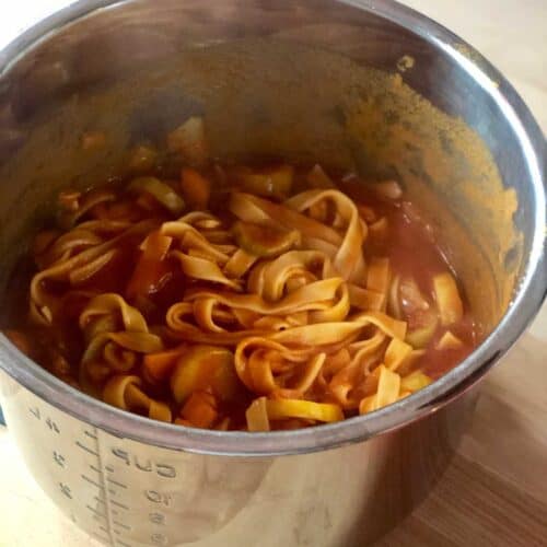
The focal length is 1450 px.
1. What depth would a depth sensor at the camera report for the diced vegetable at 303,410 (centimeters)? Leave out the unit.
60.0
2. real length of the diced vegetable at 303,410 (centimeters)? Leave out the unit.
3.2
